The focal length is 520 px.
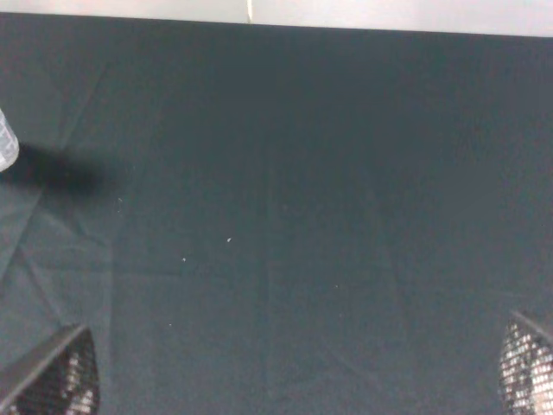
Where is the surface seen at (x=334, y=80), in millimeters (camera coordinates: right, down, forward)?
(68, -146, 586)

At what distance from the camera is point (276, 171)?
0.49m

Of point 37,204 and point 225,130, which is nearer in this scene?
point 37,204

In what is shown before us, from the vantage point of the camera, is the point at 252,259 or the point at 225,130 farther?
the point at 225,130

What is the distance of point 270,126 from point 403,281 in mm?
215

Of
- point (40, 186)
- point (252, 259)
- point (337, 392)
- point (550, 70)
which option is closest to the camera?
point (337, 392)

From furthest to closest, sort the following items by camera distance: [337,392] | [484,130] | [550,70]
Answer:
[550,70] > [484,130] > [337,392]

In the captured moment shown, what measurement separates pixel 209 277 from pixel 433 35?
0.43 metres

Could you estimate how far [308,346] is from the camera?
0.38 meters

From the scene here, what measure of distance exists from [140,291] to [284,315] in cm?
11.5

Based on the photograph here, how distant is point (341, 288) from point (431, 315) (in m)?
0.07

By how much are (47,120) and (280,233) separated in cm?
27.9

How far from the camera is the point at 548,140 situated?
522mm

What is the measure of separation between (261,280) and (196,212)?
92 mm

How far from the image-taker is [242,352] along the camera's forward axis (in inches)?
14.86

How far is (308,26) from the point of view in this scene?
0.65 meters

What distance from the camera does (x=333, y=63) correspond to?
606 mm

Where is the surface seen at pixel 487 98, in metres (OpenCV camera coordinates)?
(0.229, -0.120, 0.564)

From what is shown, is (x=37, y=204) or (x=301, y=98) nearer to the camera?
(x=37, y=204)

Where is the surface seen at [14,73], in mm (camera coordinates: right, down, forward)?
(-291, -154, 589)

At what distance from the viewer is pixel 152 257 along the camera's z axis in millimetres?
431

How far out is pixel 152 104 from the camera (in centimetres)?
55.9

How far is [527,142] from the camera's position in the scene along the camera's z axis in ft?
1.71
